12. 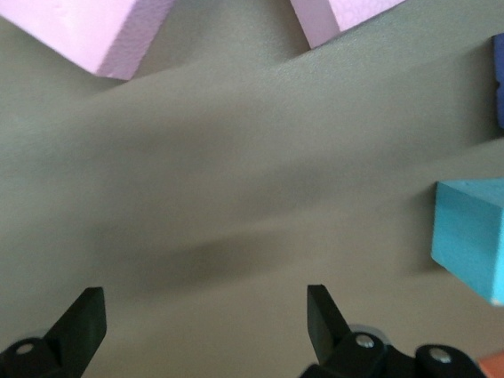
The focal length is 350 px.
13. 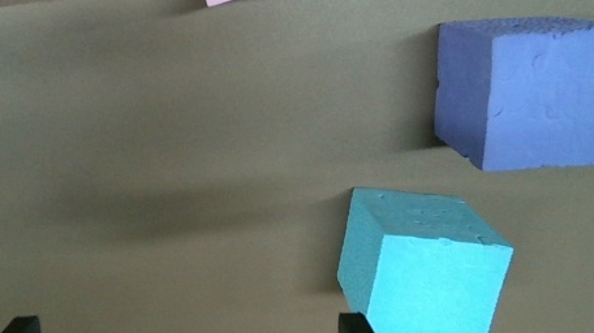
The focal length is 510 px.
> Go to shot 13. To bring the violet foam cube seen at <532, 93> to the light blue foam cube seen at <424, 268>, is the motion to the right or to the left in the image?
left
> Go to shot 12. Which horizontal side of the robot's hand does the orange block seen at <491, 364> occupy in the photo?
right
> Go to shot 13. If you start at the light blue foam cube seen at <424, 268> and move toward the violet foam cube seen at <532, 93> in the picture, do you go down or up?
up
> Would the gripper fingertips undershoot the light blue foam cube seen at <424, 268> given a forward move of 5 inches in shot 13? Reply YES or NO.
NO
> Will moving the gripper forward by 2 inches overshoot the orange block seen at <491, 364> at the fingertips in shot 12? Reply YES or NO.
NO
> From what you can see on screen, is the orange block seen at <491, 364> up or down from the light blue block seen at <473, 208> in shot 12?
down
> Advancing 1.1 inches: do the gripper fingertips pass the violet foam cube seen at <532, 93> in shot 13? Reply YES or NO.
NO
